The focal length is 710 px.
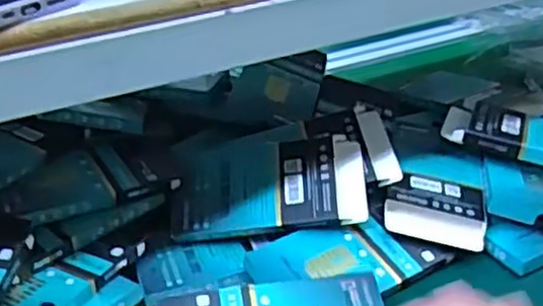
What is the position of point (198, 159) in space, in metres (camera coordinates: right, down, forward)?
(-0.062, 0.006, 0.592)

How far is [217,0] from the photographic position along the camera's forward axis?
1.422 ft

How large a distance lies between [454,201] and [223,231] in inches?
7.28

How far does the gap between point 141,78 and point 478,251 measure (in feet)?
0.942

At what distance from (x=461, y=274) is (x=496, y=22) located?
1.487 feet

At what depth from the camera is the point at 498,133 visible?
1.985ft

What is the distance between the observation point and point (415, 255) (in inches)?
21.26

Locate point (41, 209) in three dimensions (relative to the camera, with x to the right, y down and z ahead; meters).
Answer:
(-0.173, 0.042, 0.522)

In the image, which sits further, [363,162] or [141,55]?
[363,162]

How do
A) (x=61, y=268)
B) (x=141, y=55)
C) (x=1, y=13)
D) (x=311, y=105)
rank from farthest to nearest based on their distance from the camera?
(x=311, y=105), (x=61, y=268), (x=141, y=55), (x=1, y=13)

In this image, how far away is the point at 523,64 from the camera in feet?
2.583

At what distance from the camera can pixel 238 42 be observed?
0.469 meters

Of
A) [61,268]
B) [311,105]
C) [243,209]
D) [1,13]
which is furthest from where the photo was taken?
[311,105]

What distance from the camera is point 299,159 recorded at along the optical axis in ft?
1.872

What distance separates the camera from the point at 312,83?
693mm

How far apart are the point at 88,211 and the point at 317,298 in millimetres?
188

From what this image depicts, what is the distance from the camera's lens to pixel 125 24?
411 mm

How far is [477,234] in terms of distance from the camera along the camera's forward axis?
21.55 inches

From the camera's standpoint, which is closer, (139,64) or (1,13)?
(1,13)

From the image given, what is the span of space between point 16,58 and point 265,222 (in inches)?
9.26

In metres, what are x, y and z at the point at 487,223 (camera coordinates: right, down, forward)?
(0.168, 0.055, 0.556)

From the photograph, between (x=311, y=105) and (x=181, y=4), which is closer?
(x=181, y=4)

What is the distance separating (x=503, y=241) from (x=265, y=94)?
24.3 centimetres
